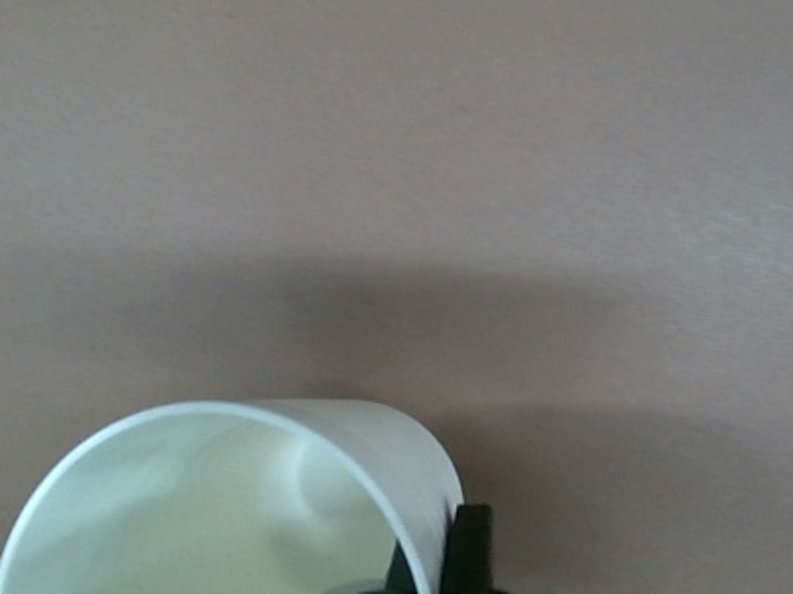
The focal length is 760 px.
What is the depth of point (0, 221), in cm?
25.1
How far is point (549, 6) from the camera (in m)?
0.23
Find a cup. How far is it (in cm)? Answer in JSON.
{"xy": [197, 510], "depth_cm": 17.6}
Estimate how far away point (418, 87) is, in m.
0.24
